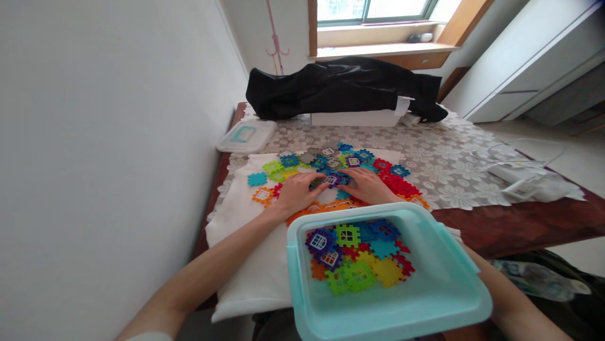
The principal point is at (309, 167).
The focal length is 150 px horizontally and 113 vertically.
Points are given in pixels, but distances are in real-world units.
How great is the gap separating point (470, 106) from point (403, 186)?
2340 millimetres

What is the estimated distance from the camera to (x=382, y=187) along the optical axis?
35.0 cm

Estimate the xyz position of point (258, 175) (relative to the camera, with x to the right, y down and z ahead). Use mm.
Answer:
(-149, 32, 436)

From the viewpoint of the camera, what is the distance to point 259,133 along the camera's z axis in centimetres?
60.5

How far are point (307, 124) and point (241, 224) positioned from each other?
1.763ft

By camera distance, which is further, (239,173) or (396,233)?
(239,173)

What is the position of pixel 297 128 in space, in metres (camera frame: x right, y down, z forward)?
(-0.055, -0.222, 0.633)

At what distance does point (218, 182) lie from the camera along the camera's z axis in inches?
17.85

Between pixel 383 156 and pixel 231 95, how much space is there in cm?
88.7

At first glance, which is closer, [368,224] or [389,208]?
[389,208]

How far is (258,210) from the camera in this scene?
37.9cm

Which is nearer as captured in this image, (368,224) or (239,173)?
(368,224)

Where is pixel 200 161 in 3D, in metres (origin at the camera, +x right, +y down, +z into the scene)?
(-0.353, -0.026, 0.482)

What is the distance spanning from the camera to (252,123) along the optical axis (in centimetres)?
65.2

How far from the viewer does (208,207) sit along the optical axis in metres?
0.403

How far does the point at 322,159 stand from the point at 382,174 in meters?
0.184

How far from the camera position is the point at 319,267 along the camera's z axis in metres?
0.291

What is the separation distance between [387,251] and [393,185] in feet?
0.672

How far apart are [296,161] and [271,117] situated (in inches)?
12.57

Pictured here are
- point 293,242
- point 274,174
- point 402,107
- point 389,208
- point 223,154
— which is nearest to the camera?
point 293,242

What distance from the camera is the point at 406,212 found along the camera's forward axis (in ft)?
0.905

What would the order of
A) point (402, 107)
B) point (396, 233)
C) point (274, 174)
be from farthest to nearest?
point (402, 107) → point (274, 174) → point (396, 233)

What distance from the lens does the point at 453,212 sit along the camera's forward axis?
0.376 meters
